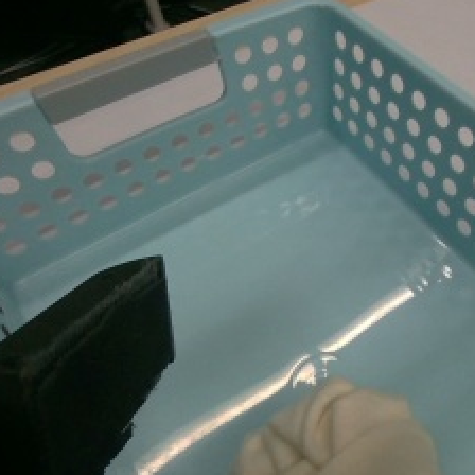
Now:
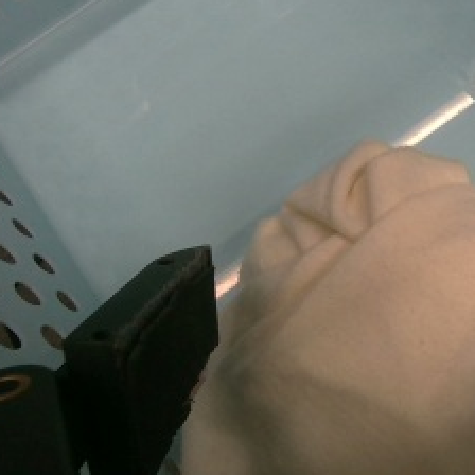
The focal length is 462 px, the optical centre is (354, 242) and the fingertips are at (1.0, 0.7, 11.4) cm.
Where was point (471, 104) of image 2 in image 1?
[412, 297]
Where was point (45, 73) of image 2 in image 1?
[81, 278]
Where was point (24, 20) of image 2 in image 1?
[76, 238]
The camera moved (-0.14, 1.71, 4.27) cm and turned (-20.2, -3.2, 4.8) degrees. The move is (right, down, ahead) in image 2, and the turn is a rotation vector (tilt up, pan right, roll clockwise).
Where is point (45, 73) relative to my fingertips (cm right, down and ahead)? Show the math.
Match in image 1: (81, 278)
Lens distortion: small
With the camera's turn undone = (81, 278) rotated by (20.2, 3.2, -4.8) degrees = (105, 136)
Shift in y = 136 − 73 = 63 px
Pixels from centre = 136 − 242 = -106 px
Depth = (focal length × move down − pixels from centre × move ahead) ÷ shift = (462 × 1.71 − (-106) × 4.27) ÷ 63 = (790.02 − (-452.62)) ÷ 63 = 1242.64 ÷ 63 = 19.7 cm
Right of the camera ≈ -13.3 cm
Down from the camera ≈ -7.3 cm
From the fingertips = (right, down, depth) − fingertips = (-13.3, -7.3, 19.7) − (1.0, 0.7, 11.4) = (-14.3, -8.0, 8.3) cm
Is that point where the fingertips would close? no
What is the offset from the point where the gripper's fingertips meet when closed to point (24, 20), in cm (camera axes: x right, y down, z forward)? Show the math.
Match in image 1: (76, 238)
Lens distortion: small
With the camera's turn undone = (76, 238) rotated by (20.2, 3.2, -4.8) degrees = (89, 94)
Shift in y = 94 − 20 = 74 px
Pixels from centre = 94 − 242 = -148 px
Depth = (focal length × move down − pixels from centre × move ahead) ÷ shift = (462 × 1.71 − (-148) × 4.27) ÷ 74 = (790.02 − (-631.96)) ÷ 74 = 1421.98 ÷ 74 = 19.2 cm
Right of the camera ≈ -13.9 cm
Down from the camera ≈ -9.3 cm
From the fingertips = (right, down, depth) − fingertips = (-13.9, -9.3, 19.2) − (1.0, 0.7, 11.4) = (-14.9, -10.0, 7.8) cm
Is that point where the fingertips would close? no
